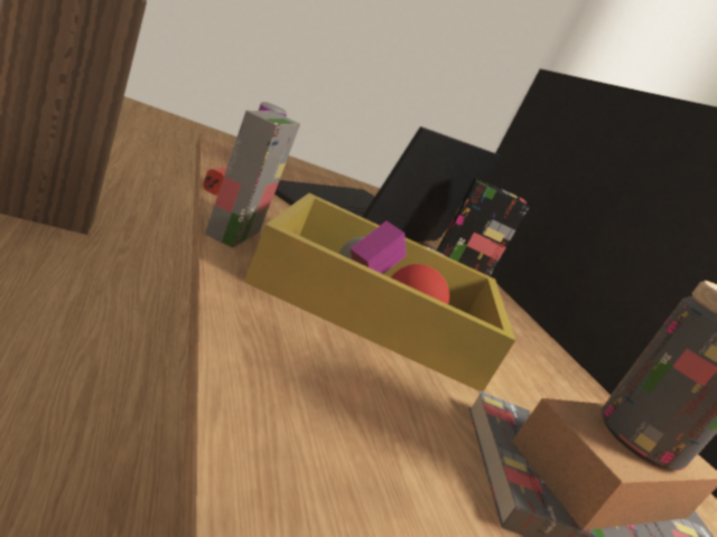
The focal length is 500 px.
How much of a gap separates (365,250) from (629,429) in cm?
32.7

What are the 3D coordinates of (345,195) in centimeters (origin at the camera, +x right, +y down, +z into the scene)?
(-2.8, -16.0, 108.8)

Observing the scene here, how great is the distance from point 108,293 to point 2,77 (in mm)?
869

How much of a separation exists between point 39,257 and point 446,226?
1591mm

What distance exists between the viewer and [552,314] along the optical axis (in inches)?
40.15

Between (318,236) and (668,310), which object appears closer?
(318,236)

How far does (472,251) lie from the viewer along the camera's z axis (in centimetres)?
87.5

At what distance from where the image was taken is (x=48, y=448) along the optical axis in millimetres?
1206

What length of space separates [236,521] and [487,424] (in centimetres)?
26.5

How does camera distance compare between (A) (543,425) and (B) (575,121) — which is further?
(B) (575,121)

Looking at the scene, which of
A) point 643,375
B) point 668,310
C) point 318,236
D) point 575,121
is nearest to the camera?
point 643,375

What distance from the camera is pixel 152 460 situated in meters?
1.295

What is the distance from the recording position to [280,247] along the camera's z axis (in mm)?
548

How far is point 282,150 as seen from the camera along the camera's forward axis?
64.5 centimetres

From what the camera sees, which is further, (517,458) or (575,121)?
(575,121)

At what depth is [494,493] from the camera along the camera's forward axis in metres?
0.417

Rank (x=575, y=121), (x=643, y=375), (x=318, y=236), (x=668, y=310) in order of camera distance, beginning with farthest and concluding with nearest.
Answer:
(x=575, y=121)
(x=668, y=310)
(x=318, y=236)
(x=643, y=375)

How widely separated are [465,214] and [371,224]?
0.714ft

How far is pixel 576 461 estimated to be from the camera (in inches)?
15.72

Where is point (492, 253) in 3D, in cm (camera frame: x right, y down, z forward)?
(23.3, -2.6, 87.0)

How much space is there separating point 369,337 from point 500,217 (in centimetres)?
39.9

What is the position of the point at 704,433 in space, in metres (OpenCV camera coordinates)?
(0.271, 0.130, 0.391)

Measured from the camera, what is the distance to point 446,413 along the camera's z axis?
499mm
